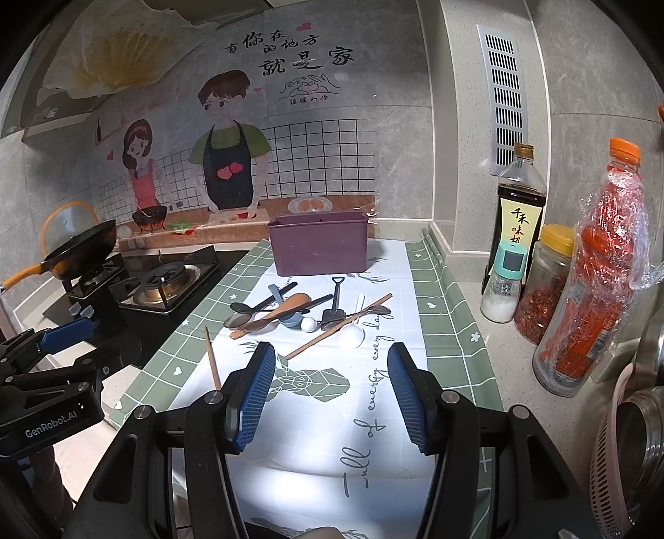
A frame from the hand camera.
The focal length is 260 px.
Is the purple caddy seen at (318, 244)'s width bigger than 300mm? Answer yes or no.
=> no
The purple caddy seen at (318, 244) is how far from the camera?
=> Its depth is about 47.0cm.
